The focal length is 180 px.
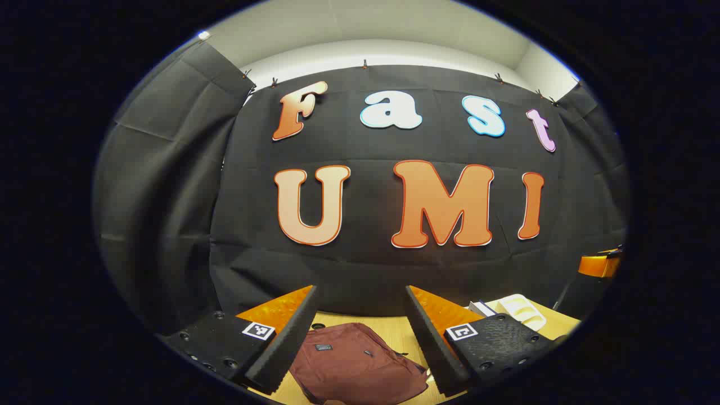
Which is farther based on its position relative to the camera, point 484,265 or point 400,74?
point 400,74

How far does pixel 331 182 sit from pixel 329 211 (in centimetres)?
12.7

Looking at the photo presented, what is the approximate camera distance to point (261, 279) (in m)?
0.67

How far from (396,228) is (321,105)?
2.474 ft

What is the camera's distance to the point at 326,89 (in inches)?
30.11

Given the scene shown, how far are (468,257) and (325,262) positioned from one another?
551 millimetres

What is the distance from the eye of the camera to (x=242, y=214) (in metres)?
0.71

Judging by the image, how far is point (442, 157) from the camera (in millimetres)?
632

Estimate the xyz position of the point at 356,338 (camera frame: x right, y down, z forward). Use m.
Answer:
(-0.007, 0.461, 0.411)

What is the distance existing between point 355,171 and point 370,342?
2.196ft

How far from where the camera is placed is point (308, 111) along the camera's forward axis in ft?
2.51

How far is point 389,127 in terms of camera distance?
2.277ft

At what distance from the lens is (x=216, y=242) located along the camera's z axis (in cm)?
68.4

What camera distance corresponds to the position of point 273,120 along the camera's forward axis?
0.80 metres

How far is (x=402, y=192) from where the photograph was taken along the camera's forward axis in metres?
0.62

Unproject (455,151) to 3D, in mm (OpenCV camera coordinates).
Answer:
(395, -254, 627)

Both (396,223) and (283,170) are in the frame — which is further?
(283,170)

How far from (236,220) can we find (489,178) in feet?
3.73

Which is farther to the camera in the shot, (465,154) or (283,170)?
(283,170)

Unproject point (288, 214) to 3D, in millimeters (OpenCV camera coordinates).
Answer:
(-287, 36, 694)

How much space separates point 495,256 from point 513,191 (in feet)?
1.08
